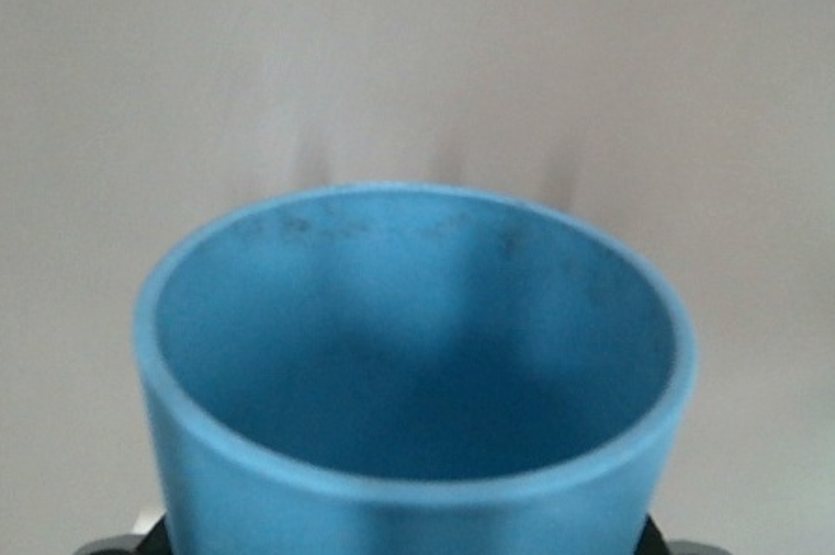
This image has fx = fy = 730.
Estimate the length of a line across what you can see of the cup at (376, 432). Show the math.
True span ≈ 7.2 cm
Endpoints: (151, 432), (673, 432)
Span in the image = 673 − 151 = 522 px
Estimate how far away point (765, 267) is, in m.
0.52
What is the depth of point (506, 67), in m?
0.43
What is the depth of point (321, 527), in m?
0.09
